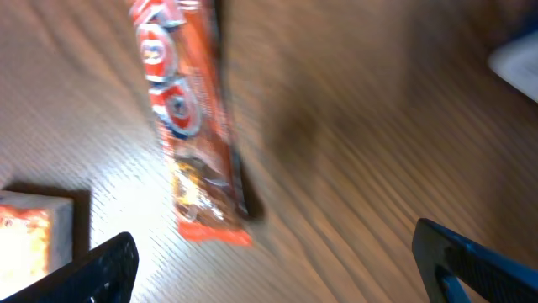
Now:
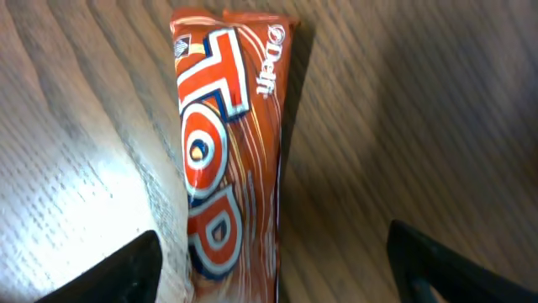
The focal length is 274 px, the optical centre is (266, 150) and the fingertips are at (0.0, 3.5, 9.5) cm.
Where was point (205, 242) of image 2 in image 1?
[170, 112]
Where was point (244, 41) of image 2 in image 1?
out of view
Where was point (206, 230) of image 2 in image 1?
[169, 104]
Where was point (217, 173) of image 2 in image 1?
[168, 68]
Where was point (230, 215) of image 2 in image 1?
[187, 97]
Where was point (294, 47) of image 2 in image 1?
out of view
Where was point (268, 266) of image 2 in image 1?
[224, 135]
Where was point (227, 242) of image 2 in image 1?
[186, 115]
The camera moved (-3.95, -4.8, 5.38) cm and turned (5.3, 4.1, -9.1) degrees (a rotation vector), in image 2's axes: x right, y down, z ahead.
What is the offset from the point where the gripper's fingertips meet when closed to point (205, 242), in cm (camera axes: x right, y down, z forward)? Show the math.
In image 1: (170, 112)
Lens distortion: small
With the camera's turn undone = (170, 112) rotated by (-5.3, -4.1, 9.1) degrees = (154, 120)
Shift in y = 120 - 242 = -122 px
Pixels from centre = 120 - 150 = -30 px
Depth = (focal length · move down - pixels from centre · move ahead) / shift = (274 · (-4.8) - (-30) · 5.38) / (-122) = (-1315.2 - (-161.4)) / (-122) = -1153.8 / (-122) = 9.5 cm
Right of the camera = (x - centre x) · depth / focal length = (205 - 266) · 9.5 / 274 = -2.1 cm
Down from the camera = (y - centre y) · depth / focal length = (242 - 150) · 9.5 / 274 = 3.2 cm
From the fingertips = (right, down, depth) - fingertips = (-2.1, 3.2, 9.5) - (0.0, 3.5, 9.5) = (-2.1, -0.3, 0.0) cm
Between the fingers? maybe
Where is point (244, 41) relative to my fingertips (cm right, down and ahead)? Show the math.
In image 1: out of view, so can't triangulate
Estimated depth ≈ 9.9 cm
Right of the camera = (x - centre x) · depth / focal length = (244 - 266) · 9.9 / 274 = -0.8 cm
Down from the camera = (y - centre y) · depth / focal length = (41 - 150) · 9.9 / 274 = -3.9 cm
From the fingertips = (right, down, depth) - fingertips = (-0.8, -3.9, 9.9) - (0.0, 3.5, 9.5) = (-0.8, -7.4, 0.4) cm
Between the fingers? no
